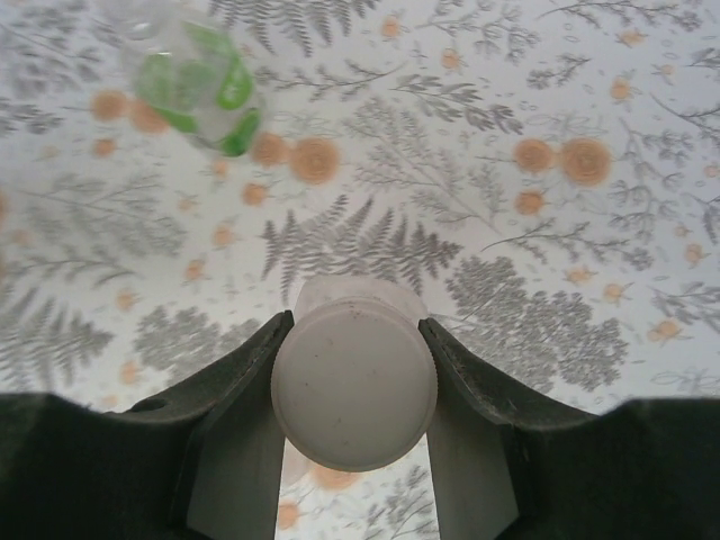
### Estimate depth: the spot at pixel column 300, row 243. Roughly is fine.
0.35 m

### which one is more distant the spot at pixel column 126, row 140 or the spot at pixel column 47, row 468
The spot at pixel column 126, row 140

### Work out how far the spot at pixel column 47, row 468 is from the spot at pixel column 126, row 140. Roughly is fine.
0.40 m

### What's the distance from my viewpoint to the spot at pixel column 338, row 154? Roughly is fine.
0.36 m

### How far does the spot at pixel column 334, row 117 lie from the point of view of this shot? Roughly is fine.
0.37 m

### Camera-to-spot at pixel column 416, row 182 range? Roughly is fine.
0.36 m

